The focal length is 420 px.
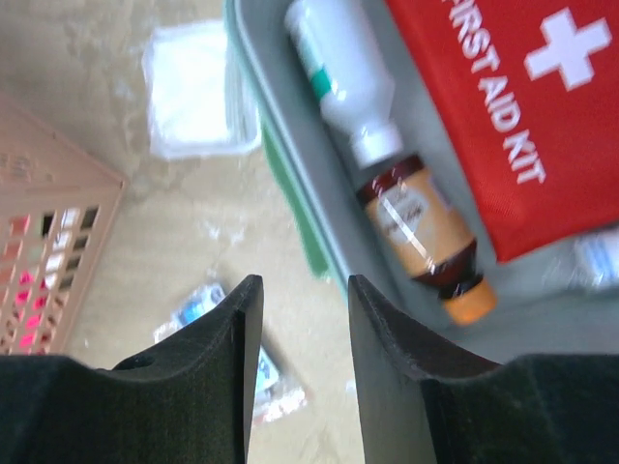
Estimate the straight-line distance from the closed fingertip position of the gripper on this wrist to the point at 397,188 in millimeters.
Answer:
108

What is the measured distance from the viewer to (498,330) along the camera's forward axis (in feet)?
0.835

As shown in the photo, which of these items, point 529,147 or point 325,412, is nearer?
point 529,147

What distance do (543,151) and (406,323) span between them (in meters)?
0.173

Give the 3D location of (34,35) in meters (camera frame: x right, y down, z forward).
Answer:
(-0.237, -0.169, 0.361)

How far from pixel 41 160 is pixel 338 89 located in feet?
0.777

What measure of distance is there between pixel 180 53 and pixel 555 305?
11.80 inches

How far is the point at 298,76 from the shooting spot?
0.250m

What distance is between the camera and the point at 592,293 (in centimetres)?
22.5

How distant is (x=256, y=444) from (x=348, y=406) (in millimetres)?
94

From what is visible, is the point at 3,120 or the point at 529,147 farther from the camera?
the point at 3,120

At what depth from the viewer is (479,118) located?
9.20 inches

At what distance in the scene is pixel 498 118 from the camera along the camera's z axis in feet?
0.752

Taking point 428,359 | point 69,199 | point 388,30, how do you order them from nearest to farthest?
1. point 428,359
2. point 388,30
3. point 69,199

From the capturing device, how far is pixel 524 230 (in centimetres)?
23.5

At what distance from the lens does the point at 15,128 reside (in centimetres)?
34.1

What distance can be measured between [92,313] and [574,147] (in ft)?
1.313

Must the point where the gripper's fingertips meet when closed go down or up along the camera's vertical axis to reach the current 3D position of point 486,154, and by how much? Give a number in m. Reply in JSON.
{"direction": "up", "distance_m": 0.061}

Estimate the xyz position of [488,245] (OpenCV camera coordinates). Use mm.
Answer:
(112, 8, 260)

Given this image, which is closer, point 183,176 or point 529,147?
point 529,147

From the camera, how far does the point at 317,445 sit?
0.333 meters

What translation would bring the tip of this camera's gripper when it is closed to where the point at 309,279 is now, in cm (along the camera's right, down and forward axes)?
(0.1, 1.8, 16.4)

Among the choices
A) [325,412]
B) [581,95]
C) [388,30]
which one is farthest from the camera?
[325,412]

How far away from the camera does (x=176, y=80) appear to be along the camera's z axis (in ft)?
1.000

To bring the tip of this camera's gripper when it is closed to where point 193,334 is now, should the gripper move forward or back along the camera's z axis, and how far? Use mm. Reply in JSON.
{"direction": "back", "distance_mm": 59}

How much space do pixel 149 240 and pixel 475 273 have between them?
0.845 ft

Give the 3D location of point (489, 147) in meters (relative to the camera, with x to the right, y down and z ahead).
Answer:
(0.100, -0.047, 0.234)
